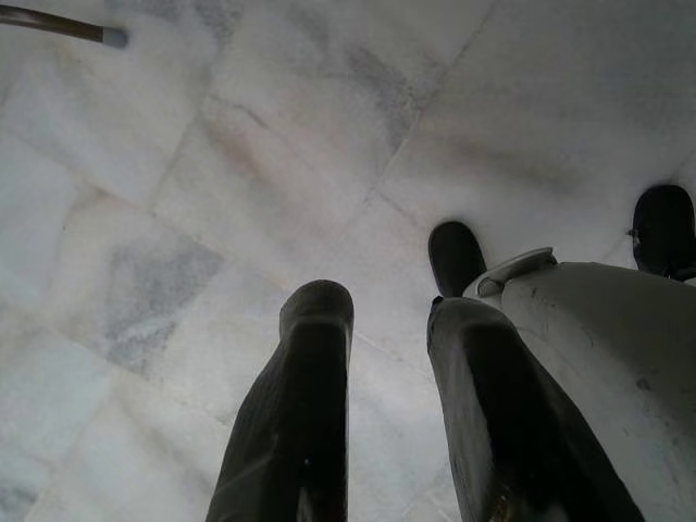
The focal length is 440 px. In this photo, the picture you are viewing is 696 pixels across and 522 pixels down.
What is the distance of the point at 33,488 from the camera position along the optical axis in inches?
30.86

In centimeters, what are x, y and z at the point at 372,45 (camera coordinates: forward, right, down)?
(60.7, 2.8, -29.6)

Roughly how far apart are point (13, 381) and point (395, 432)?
0.65m

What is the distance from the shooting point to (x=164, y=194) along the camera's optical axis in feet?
2.21

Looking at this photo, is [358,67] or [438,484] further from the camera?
[438,484]

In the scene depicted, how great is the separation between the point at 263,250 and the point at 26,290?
0.41m

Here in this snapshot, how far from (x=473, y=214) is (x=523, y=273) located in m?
0.33

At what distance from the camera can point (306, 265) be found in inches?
26.23

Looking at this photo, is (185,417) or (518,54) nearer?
(518,54)

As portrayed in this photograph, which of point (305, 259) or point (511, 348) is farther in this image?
point (305, 259)

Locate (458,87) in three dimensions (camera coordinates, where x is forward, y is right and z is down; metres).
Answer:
(0.600, 0.144, -0.235)

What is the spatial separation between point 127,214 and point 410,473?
60.4cm

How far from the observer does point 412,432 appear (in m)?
0.69

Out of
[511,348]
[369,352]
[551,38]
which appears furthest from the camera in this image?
[369,352]

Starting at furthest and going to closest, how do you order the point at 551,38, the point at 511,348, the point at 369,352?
the point at 369,352 > the point at 551,38 > the point at 511,348

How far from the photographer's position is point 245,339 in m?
0.70

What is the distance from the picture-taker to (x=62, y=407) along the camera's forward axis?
752 millimetres

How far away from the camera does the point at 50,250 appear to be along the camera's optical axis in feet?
2.32

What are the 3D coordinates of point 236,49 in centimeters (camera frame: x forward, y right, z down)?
(62.8, -16.5, -30.1)

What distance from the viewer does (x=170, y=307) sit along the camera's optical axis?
70.2 centimetres

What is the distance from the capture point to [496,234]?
628mm

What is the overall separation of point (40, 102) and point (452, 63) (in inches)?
24.29

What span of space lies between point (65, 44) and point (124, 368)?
0.51 m
